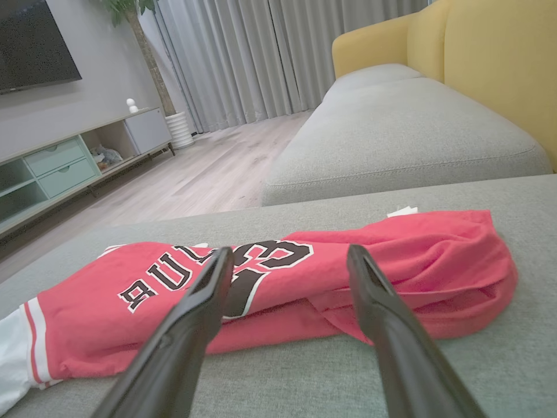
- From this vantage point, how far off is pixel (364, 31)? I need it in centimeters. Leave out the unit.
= 249.0
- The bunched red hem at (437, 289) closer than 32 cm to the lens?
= Yes
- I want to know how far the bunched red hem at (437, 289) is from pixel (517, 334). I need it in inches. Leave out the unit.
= 2.1
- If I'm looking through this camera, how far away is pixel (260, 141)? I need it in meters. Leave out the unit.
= 2.675
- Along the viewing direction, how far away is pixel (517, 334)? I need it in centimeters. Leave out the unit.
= 15.1
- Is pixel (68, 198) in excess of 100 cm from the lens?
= Yes
